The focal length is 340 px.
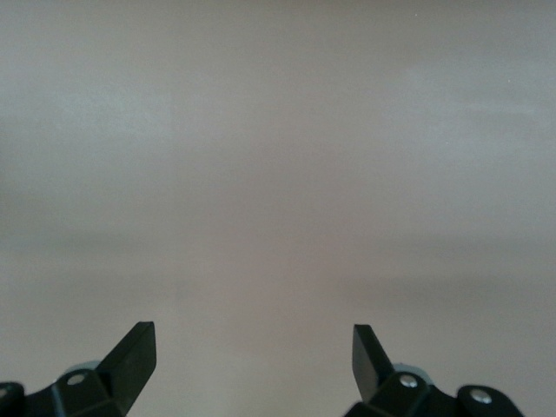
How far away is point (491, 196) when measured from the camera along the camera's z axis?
1.718 ft

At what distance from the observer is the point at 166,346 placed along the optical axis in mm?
566

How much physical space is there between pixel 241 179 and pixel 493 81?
16.20 inches

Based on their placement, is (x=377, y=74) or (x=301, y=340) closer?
(x=377, y=74)

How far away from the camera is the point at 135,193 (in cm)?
53.4

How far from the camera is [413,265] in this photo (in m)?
0.54

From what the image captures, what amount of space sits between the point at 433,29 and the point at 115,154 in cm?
52.1

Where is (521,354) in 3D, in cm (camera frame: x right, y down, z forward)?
(40.2, 24.2, 55.5)

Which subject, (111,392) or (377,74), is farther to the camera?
(377,74)

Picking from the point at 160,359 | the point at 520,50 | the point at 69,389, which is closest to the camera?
the point at 69,389

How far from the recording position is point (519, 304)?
0.54 m

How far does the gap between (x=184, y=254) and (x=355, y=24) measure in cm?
44.1

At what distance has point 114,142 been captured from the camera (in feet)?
1.72

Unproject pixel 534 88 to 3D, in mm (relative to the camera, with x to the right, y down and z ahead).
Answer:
(383, -183, 502)

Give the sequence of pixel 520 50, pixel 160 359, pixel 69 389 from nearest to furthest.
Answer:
pixel 69 389
pixel 520 50
pixel 160 359

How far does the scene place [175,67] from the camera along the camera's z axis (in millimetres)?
509

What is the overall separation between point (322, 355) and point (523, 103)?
507 mm

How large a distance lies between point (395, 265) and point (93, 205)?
497 millimetres

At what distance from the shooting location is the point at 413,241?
535 millimetres

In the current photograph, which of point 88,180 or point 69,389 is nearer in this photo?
point 69,389

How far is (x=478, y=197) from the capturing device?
20.65 inches

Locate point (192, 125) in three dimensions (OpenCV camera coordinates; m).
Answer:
(-0.136, -0.131, 0.519)

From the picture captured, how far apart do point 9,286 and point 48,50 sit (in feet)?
1.27
